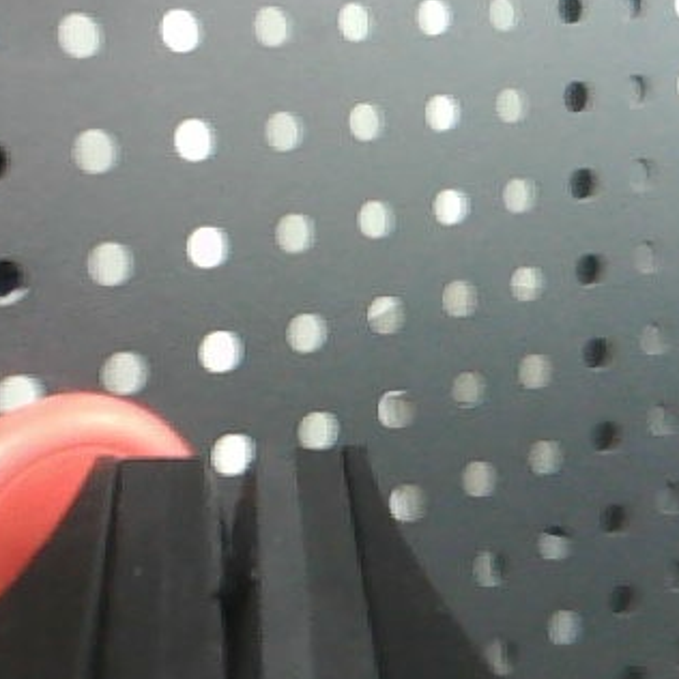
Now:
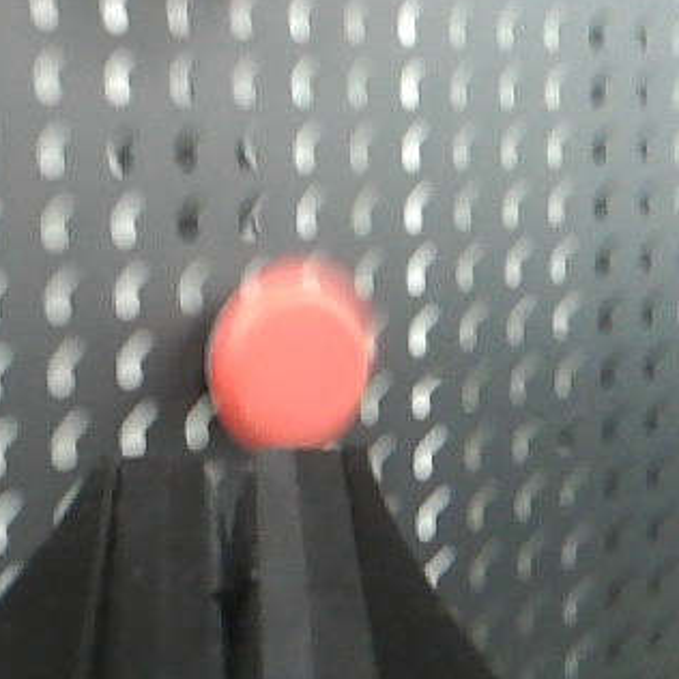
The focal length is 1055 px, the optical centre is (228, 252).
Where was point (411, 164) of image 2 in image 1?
[284, 139]
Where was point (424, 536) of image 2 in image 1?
out of view
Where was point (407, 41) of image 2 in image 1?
out of view
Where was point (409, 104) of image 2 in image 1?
[271, 37]
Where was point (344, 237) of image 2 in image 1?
[180, 264]
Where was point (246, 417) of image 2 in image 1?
hidden
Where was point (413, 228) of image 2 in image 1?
[294, 237]
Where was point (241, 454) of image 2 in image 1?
hidden
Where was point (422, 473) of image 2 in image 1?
hidden
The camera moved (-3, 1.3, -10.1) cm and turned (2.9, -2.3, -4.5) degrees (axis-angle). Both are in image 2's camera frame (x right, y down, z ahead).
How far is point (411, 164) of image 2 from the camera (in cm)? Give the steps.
Same point in image 1: (284, 139)
Lens distortion: small
Corrected for the turn = (284, 139) rotated by (-2.9, 2.3, 4.5) degrees = (333, 199)
Shift in x = 333 - 411 = -78 px
Pixels from centre = 333 - 228 = 105 px
Depth = (focal length * move right - pixels from centre * move ahead) / shift = (1055 * (-3) - 105 * (-10.1)) / (-78) = (-3165 - (-1060.5)) / (-78) = -2104.5 / (-78) = 27.0 cm
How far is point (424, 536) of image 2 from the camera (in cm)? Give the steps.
Same point in image 1: out of view, so can't triangulate
Depth by eye: about 27.6 cm
